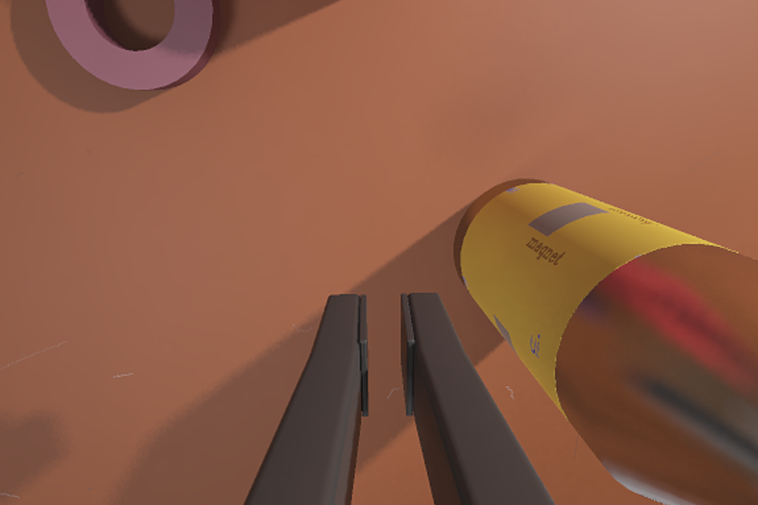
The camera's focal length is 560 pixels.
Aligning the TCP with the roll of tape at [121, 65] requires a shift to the left.
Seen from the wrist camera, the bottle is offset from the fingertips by 0.057 metres right.
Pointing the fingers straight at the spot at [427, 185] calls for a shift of 0.024 metres right and 0.002 metres up.
